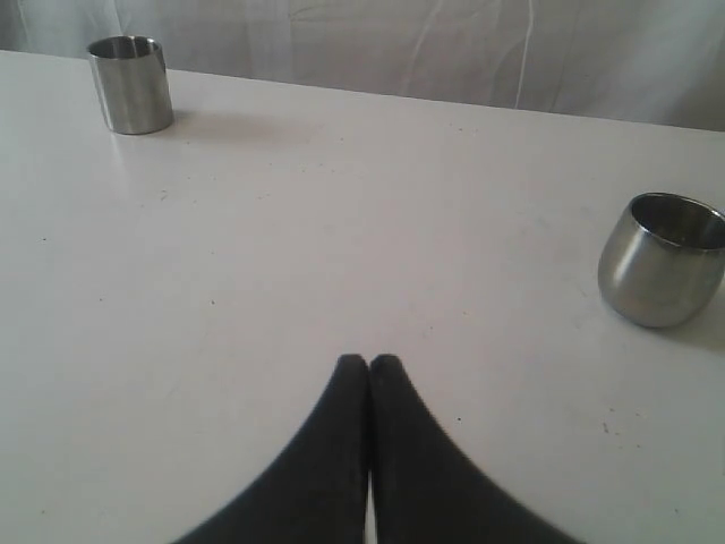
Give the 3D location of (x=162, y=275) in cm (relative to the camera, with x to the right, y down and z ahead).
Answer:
(-14.5, 2.1, 41.0)

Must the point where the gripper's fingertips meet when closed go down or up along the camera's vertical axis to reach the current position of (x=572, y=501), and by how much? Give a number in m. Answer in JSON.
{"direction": "down", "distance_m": 0.097}

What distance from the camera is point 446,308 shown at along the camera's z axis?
39.9 centimetres

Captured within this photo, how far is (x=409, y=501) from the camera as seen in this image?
2.65 inches

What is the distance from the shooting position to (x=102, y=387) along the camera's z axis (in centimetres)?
32.4

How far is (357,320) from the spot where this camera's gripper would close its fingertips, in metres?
0.264

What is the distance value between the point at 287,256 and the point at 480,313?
0.155 m

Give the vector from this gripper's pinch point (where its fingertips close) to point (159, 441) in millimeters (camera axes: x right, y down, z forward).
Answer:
(-108, 71, 178)

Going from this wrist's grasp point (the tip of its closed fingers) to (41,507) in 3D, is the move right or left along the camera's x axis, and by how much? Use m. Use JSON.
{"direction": "left", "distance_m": 0.152}

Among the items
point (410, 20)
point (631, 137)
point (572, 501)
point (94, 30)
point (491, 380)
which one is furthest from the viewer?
point (94, 30)

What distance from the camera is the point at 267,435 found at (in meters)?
0.304

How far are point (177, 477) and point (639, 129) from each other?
668mm

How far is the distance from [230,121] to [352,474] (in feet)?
2.025

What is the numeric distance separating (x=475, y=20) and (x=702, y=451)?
0.593 metres

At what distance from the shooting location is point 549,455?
30.6cm

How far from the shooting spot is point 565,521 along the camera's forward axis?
276 mm

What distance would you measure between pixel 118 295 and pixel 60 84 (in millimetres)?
445

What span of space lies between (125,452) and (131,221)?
227 millimetres

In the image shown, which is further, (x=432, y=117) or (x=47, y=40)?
(x=47, y=40)

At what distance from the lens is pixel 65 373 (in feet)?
1.085

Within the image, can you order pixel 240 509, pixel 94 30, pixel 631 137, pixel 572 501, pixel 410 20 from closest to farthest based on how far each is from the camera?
pixel 240 509, pixel 572 501, pixel 631 137, pixel 410 20, pixel 94 30

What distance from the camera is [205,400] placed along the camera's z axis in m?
0.321

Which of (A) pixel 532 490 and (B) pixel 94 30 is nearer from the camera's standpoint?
(A) pixel 532 490

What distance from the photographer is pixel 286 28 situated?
2.594 ft

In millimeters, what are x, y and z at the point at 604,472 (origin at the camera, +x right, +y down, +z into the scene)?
(130, 120, 300)

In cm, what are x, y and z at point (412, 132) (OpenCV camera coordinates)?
(6.2, -13.6, 65.9)

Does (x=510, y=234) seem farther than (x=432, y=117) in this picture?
No
